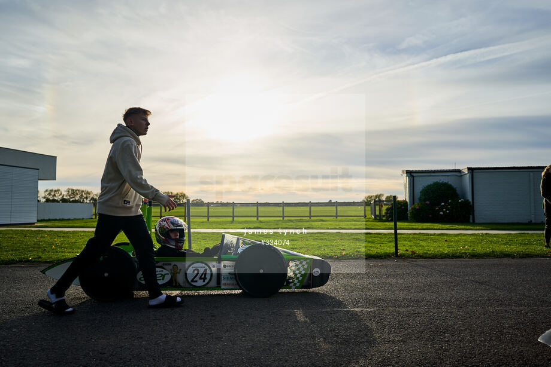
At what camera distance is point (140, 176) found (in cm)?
437

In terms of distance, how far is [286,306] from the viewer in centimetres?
470

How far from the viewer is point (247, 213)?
28172 mm

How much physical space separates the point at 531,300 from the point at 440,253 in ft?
15.2

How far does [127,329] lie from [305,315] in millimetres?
1734

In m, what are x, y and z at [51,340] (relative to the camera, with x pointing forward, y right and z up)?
(3.40, -1.85, -1.30)

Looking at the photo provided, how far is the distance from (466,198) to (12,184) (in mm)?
27775

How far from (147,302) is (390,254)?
5.97 metres

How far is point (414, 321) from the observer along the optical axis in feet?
13.0

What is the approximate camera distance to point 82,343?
335cm

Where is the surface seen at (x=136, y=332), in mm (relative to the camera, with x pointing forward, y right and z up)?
(3666, -1239, -1324)

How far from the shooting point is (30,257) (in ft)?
28.6

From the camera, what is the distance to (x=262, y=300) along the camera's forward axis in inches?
197

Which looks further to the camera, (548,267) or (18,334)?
(548,267)

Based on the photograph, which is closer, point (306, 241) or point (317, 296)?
point (317, 296)

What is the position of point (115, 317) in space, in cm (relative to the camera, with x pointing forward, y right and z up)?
(418, -162, -136)

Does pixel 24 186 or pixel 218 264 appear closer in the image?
pixel 218 264

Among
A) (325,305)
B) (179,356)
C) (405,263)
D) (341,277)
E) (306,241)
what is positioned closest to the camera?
(179,356)

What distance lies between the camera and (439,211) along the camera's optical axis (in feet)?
76.0

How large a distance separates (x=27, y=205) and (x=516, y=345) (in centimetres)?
2912

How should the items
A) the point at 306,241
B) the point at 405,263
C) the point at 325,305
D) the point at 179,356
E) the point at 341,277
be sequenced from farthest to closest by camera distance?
the point at 306,241
the point at 405,263
the point at 341,277
the point at 325,305
the point at 179,356

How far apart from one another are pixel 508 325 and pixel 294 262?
2.46 meters

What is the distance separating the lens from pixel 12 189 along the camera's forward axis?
84.0 ft
